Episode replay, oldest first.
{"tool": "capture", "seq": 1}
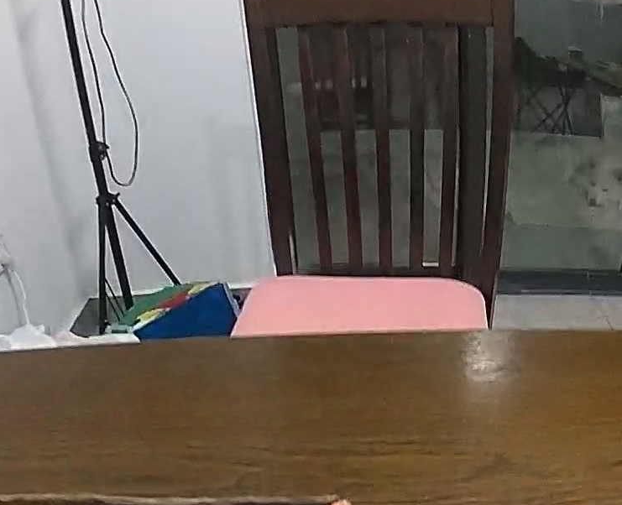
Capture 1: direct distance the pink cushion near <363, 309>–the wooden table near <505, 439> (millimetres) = 619
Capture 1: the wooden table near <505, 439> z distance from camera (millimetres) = 291
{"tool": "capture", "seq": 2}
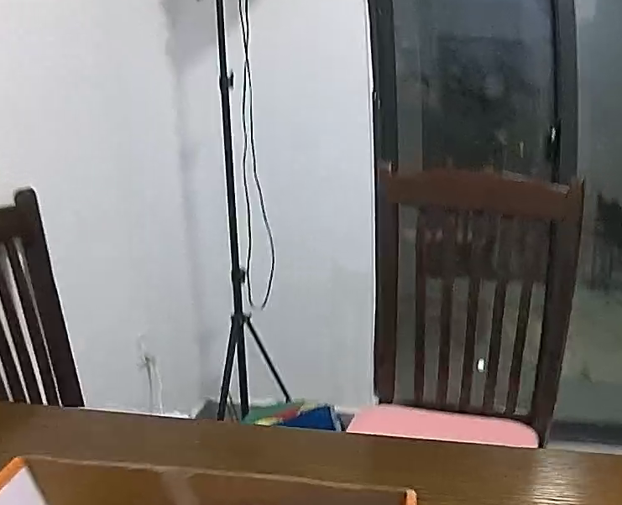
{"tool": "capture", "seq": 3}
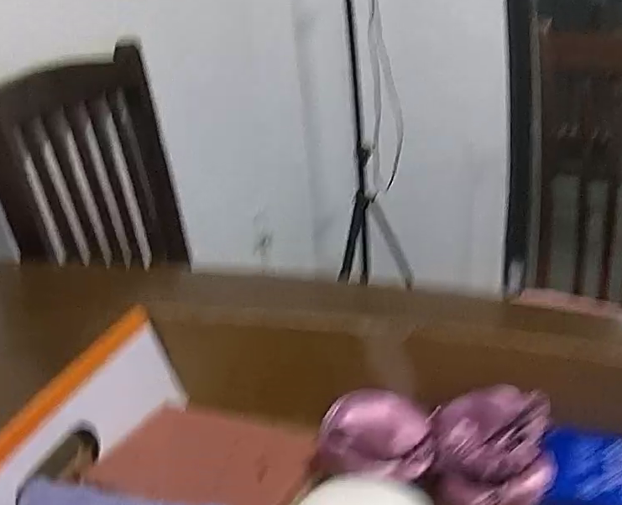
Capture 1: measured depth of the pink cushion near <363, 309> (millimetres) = 910
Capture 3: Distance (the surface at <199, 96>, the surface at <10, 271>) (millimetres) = 759
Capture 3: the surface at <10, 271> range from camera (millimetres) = 657
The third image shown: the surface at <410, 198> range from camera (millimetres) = 1851
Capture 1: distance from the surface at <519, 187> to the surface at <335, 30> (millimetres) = 1136
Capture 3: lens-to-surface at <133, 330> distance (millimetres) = 343
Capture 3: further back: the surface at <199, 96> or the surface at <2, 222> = surface at <199, 96>
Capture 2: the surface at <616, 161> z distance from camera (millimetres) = 1831
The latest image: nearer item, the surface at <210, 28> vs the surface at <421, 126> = surface at <210, 28>
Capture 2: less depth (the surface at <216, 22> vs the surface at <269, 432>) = surface at <269, 432>
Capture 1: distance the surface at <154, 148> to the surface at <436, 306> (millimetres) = 1029
